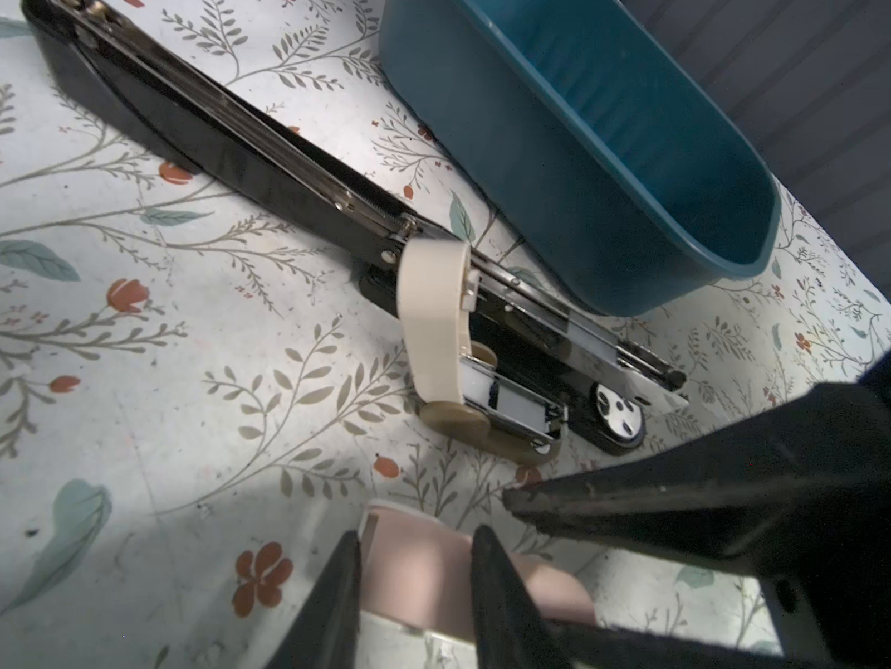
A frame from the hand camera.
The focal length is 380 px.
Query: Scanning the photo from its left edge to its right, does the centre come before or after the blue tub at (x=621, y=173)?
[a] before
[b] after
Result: a
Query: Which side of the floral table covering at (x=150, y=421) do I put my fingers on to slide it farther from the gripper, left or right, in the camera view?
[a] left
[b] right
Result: b
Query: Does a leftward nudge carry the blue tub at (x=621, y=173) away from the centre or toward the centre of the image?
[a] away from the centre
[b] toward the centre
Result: b
